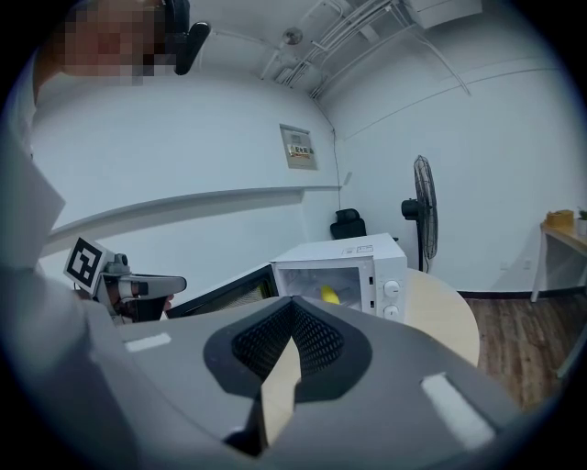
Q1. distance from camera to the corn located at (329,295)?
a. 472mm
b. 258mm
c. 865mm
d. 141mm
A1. a.

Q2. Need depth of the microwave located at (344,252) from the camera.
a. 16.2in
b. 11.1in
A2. a.

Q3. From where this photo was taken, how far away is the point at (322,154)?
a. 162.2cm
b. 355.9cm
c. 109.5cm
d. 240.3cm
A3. a.

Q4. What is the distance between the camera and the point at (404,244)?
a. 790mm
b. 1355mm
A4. b.

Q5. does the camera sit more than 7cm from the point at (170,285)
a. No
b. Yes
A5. b.

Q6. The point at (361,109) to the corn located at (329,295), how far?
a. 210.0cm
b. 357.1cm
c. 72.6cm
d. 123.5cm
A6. a.

